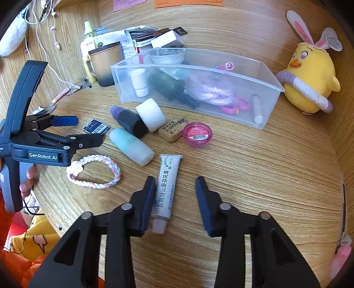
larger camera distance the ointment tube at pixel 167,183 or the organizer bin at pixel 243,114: the organizer bin
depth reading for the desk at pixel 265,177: 12.6 centimeters
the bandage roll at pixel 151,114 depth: 15.4 centimeters
